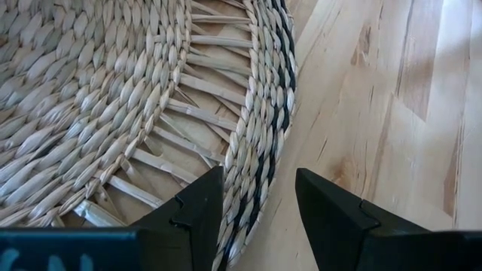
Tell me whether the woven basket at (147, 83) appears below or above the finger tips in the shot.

The woven basket at (147, 83) appears above the finger tips in the shot.

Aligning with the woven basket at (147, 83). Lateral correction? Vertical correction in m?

Slide 0.053 m left and 0.041 m up.

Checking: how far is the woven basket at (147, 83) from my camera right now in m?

Estimated at 0.111 m.

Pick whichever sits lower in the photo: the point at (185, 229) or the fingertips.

The point at (185, 229) is lower in the photo.

